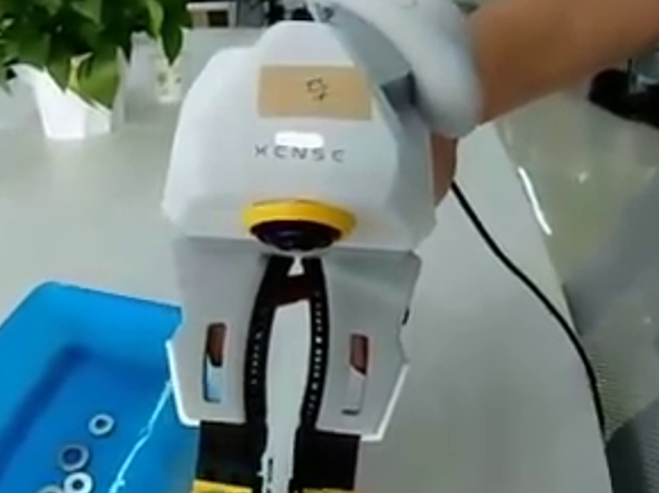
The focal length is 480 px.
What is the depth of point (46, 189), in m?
0.513
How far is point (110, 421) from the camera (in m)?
0.256
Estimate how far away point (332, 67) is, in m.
0.103
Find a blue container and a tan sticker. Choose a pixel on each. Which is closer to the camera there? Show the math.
Blue container: pixel (76, 355), depth ≈ 29.7 cm
Tan sticker: pixel (289, 92), depth ≈ 10.1 cm
Depths: 10.1 < 29.7
Closer: tan sticker
